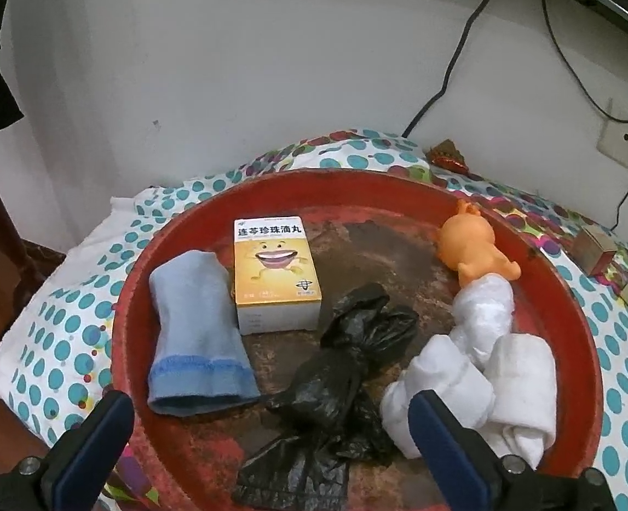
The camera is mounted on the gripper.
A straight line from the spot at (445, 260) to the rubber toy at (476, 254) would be 3.9 cm long.
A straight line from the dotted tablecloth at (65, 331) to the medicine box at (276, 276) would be 28.5 cm long.
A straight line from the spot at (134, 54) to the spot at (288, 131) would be 33.0 cm long.
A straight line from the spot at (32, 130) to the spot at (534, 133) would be 111.7 cm long.
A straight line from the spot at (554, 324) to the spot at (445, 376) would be 16.4 cm long.
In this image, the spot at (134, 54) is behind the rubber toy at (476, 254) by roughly 24.5 cm.
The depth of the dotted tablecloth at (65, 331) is 30.2 cm.
